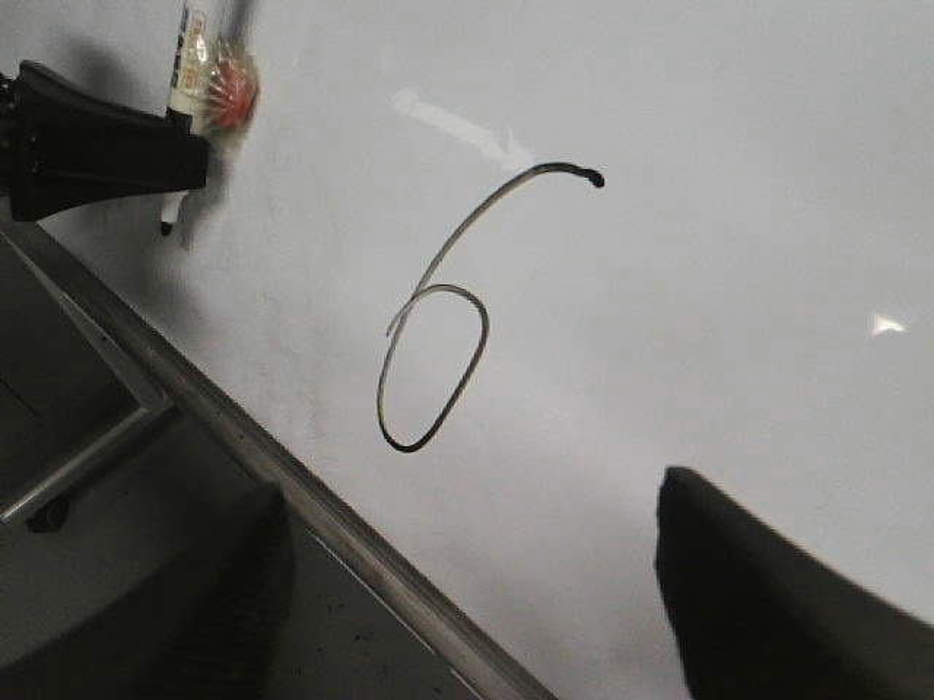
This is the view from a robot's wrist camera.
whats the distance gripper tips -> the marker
roughly 259mm
